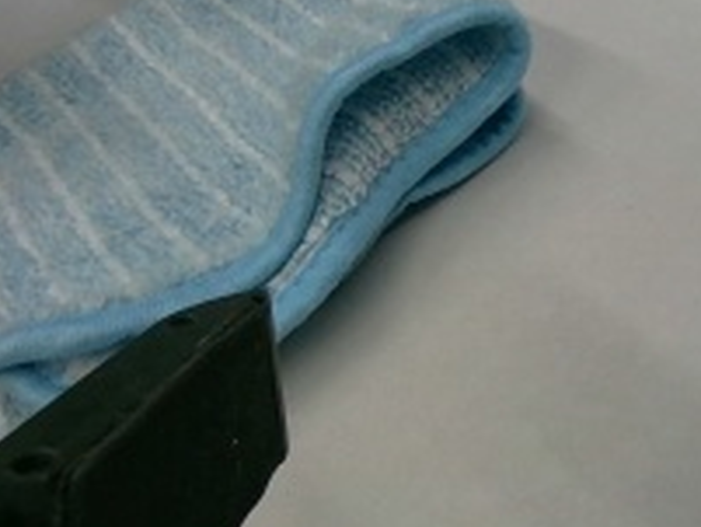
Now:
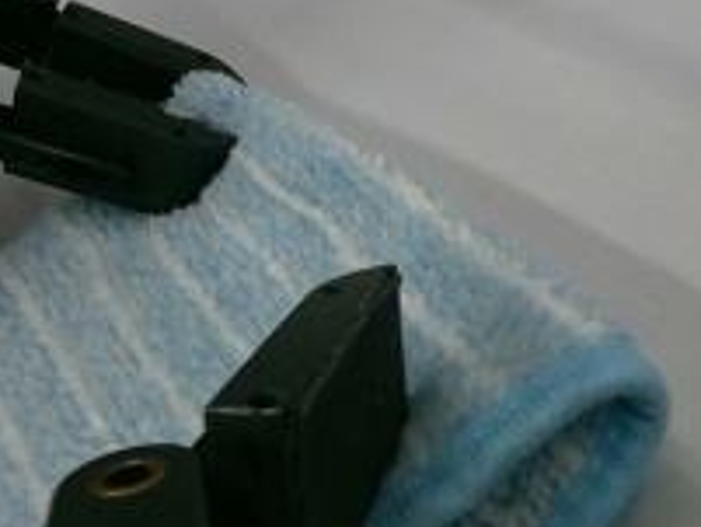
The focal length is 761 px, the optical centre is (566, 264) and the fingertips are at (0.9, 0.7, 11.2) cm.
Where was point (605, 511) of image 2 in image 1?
[488, 105]
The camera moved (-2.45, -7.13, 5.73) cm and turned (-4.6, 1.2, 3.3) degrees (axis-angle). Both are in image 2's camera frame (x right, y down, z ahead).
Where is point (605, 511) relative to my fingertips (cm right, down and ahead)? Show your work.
In image 1: (488, 105)
Lens distortion: small
With the camera's turn undone = (488, 105) rotated by (4.6, -1.2, -3.3) degrees = (459, 45)
Parallax in y = 45 - 511 = -466 px
Pixels from centre = 45 - 264 = -219 px
Depth = (focal length * move down - pixels from centre * move ahead) / parallax = (761 * (-7.13) - (-219) * 5.73) / (-466) = (-5425.93 - (-1254.87)) / (-466) = -4171.06 / (-466) = 9.0 cm
Right of the camera = (x - centre x) * depth / focal length = (605 - 566) * 9.0 / 761 = 0.5 cm
Down from the camera = (y - centre y) * depth / focal length = (511 - 264) * 9.0 / 761 = 2.9 cm
Offset = (right, down, depth) - fingertips = (0.5, 2.9, 9.0) - (0.9, 0.7, 11.2) = (-0.4, 2.2, -2.2) cm
Between the fingers? maybe
